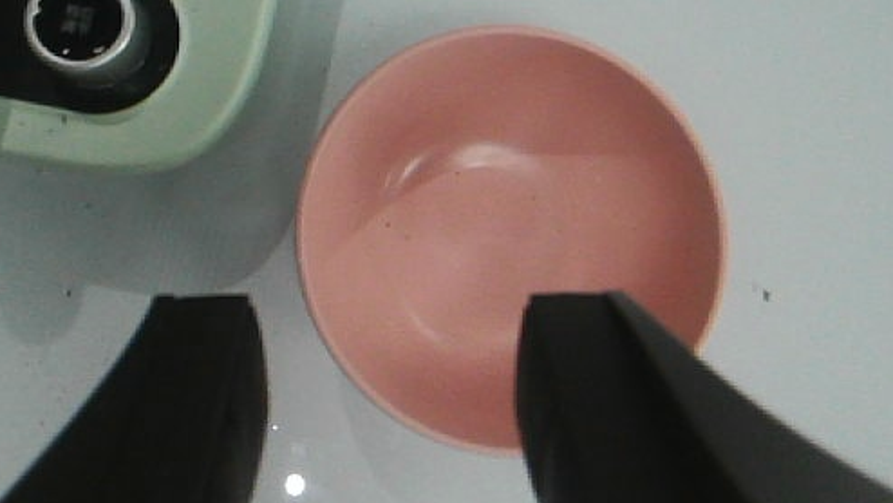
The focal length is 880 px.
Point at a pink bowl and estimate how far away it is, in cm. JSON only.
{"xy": [503, 165], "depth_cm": 32.5}
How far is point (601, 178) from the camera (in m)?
0.309
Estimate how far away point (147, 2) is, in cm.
28.5
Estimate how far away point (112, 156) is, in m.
0.283
